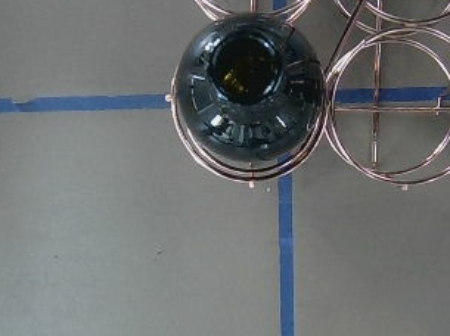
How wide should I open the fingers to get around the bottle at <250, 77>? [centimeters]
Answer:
7.1
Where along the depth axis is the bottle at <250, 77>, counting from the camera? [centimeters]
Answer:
23.2
